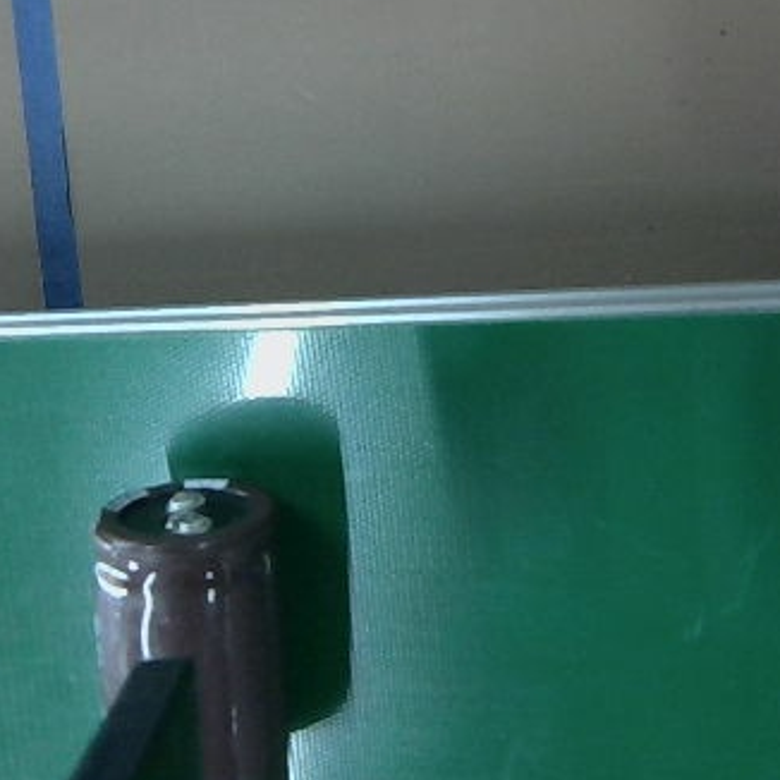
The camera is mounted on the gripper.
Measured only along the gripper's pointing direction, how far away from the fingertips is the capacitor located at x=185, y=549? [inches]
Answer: about 0.9 inches
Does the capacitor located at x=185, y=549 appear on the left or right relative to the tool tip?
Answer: left
